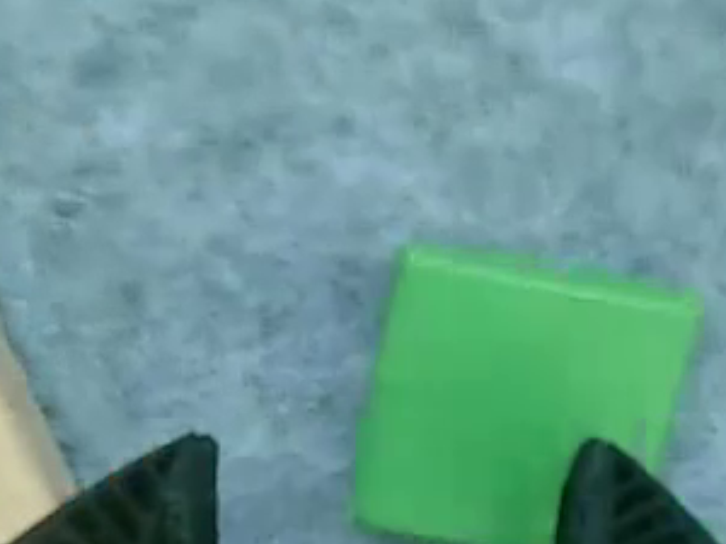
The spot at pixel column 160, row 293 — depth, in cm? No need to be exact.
14 cm
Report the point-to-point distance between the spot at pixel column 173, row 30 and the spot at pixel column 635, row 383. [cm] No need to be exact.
7 cm
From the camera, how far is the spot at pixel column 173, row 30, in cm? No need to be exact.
13 cm
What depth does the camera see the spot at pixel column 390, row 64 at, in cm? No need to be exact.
13 cm
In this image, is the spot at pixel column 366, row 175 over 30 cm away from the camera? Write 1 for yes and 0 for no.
0
